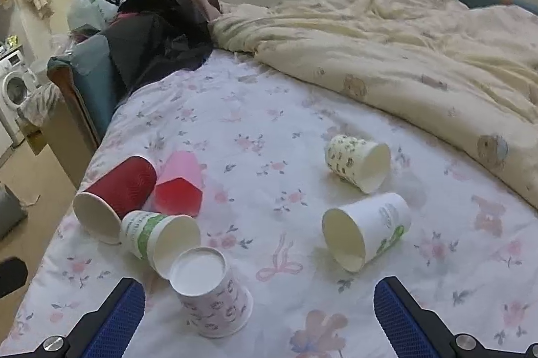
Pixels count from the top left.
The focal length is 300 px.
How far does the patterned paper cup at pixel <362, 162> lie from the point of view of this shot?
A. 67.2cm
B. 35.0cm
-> B
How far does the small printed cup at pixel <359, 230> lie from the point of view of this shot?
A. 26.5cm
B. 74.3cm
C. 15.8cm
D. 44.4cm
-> A
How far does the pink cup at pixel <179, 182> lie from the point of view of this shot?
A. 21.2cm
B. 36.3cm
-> B
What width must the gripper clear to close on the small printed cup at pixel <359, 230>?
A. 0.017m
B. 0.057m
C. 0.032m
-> B
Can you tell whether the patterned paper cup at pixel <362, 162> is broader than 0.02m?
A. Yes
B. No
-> A
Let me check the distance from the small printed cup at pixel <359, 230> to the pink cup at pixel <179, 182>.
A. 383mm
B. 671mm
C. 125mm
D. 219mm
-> D
